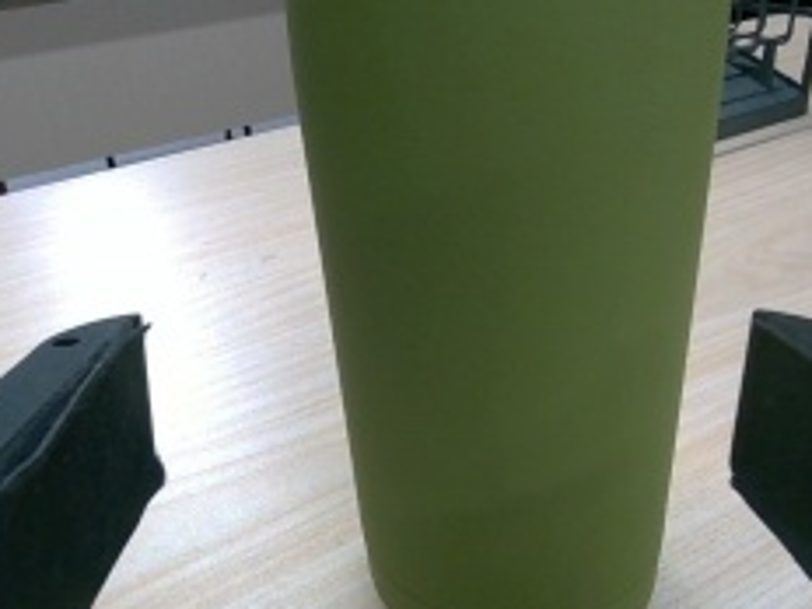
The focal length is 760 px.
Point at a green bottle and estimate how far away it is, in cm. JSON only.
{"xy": [512, 1], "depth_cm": 9.9}
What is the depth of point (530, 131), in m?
0.107
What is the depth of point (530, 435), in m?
0.134
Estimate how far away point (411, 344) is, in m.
0.131
